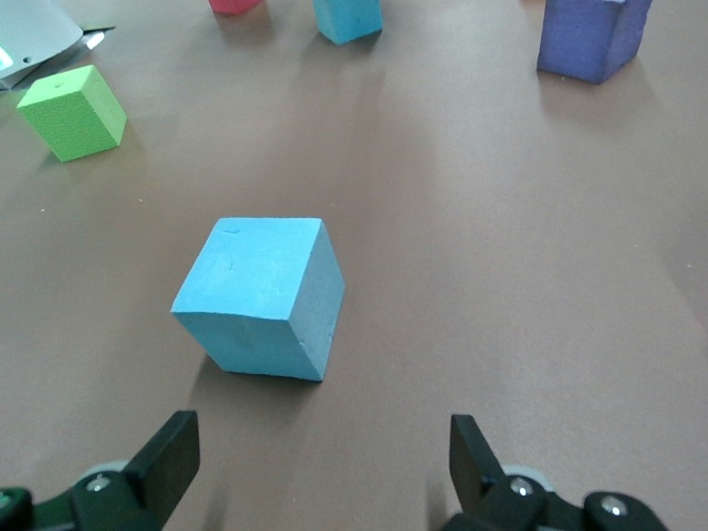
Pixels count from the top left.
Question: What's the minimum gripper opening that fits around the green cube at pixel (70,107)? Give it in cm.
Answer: 8.1 cm

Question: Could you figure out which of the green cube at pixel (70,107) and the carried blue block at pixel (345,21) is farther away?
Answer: the carried blue block

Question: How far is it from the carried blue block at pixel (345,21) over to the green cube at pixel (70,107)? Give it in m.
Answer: 0.300 m

